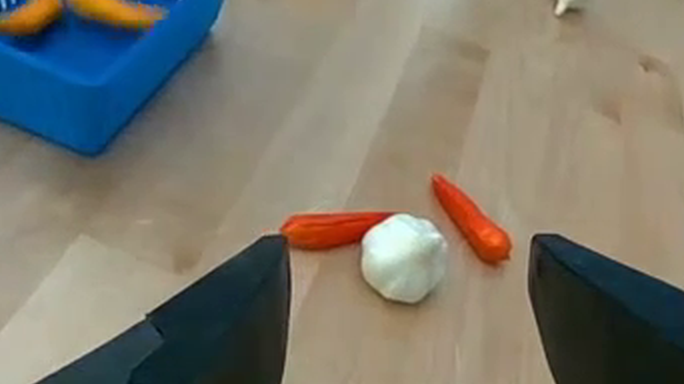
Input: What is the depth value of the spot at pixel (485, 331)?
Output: 11.1 in
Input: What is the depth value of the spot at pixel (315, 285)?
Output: 10.8 in
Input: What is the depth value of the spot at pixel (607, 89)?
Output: 17.1 in
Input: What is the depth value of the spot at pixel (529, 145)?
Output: 14.7 in
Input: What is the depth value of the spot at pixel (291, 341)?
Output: 10.1 in
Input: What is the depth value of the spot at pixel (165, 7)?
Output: 14.5 in
